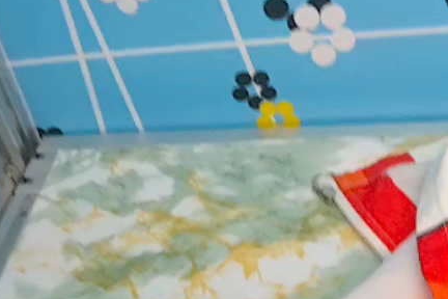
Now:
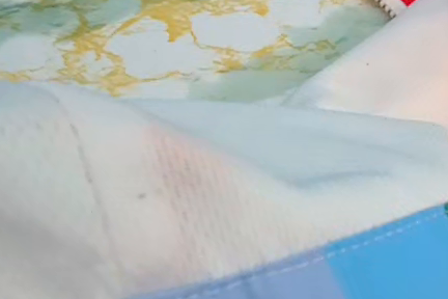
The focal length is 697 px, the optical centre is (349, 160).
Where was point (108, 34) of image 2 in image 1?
[209, 274]
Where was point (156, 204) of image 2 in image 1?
out of view
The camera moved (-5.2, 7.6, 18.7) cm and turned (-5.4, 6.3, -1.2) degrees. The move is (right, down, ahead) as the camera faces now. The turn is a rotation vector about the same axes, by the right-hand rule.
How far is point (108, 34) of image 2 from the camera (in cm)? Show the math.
In image 1: (209, 274)
Lens distortion: small, but non-square pixels can throw off triangulation
Depth ≈ 29.4 cm
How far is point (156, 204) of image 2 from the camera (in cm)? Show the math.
In image 1: out of view, so can't triangulate
Depth ≈ 11.0 cm
